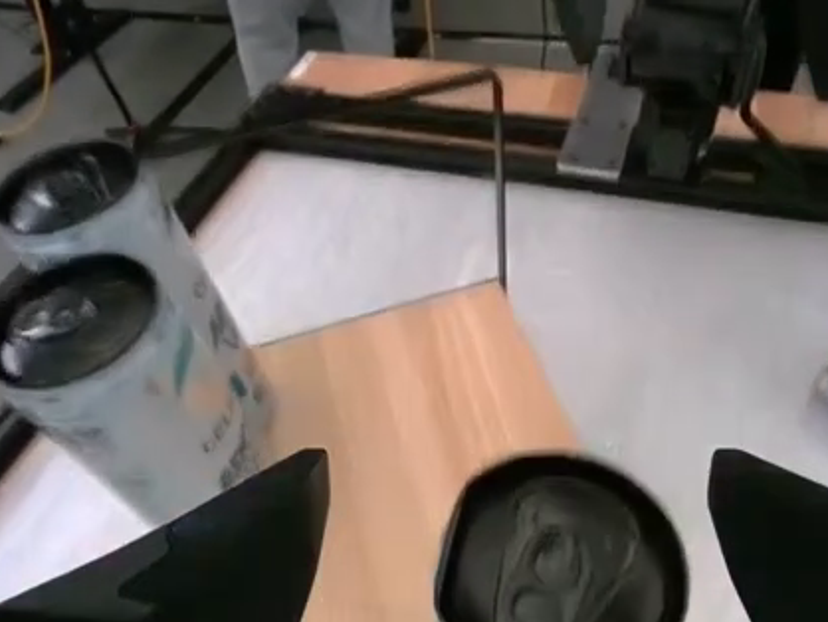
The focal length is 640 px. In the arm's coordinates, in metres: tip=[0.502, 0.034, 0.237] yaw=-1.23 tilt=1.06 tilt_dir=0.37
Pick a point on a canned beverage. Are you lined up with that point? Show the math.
Canned beverage: pixel (561, 573)
Where the gripper would land, going straight down: (513, 557)
Error right in the picture ≈ 0.009 m
Error up in the picture ≈ -0.004 m
Picture right, in the arm's axes = (cos(yaw), sin(yaw)) = (cos(-1.23), sin(-1.23)) = (0.334, -0.942)
Picture up, in the arm's axes = (-sin(yaw), cos(yaw)) = (0.942, 0.334)
Move = error right × picture right + error up × picture up = 0.009 × (0.334, -0.942) + (-0.004) × (0.942, 0.334) = (-0.001, -0.010) m
New position = tip + move = (0.502, 0.034) + (-0.001, -0.010) = (0.501, 0.024) m
Length of the move = √((-0.001)² + (-0.010)²) = 0.010 m
Lined up (within 0.02 m)? 0.010 < 0.02, so yes
